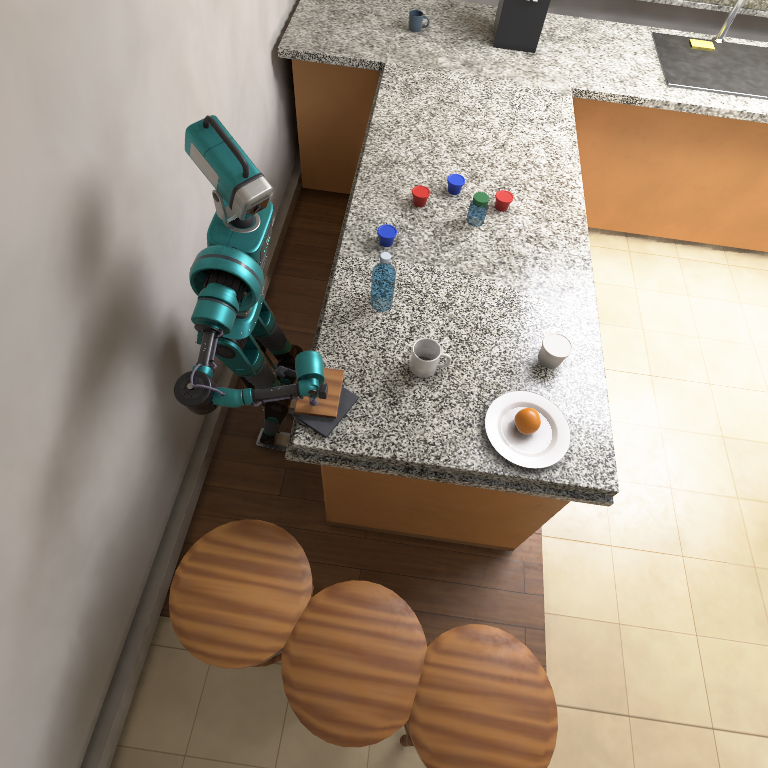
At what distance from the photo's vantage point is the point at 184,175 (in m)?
1.81

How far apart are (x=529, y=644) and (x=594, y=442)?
102.6 cm

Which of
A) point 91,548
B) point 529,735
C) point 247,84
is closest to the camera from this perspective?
point 529,735

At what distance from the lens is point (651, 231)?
10.715ft

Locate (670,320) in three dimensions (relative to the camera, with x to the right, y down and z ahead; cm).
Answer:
(167.5, -37.1, 298.4)

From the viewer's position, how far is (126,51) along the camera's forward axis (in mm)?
1371

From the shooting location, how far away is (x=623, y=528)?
2.31 meters

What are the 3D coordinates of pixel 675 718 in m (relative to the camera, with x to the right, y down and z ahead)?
(1.108, 1.271, 1.939)

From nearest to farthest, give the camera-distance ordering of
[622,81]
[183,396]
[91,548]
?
[183,396], [91,548], [622,81]

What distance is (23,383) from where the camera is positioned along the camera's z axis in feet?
3.82

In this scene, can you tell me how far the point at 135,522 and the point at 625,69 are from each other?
310.5 centimetres

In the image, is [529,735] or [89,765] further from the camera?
[89,765]

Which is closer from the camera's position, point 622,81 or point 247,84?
point 247,84

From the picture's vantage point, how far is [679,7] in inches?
126.95

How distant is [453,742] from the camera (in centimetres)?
128.8

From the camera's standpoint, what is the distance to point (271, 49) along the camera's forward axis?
2561mm

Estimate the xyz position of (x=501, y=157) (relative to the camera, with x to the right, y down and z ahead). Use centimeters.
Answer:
(50.0, -96.4, 217.1)

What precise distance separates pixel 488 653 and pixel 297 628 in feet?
1.73

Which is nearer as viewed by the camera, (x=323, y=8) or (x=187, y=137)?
(x=187, y=137)

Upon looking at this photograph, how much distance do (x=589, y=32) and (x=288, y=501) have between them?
296.2 cm

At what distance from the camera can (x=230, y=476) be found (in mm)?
2316

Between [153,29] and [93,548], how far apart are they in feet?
5.09

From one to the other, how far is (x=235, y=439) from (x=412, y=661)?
1384 mm
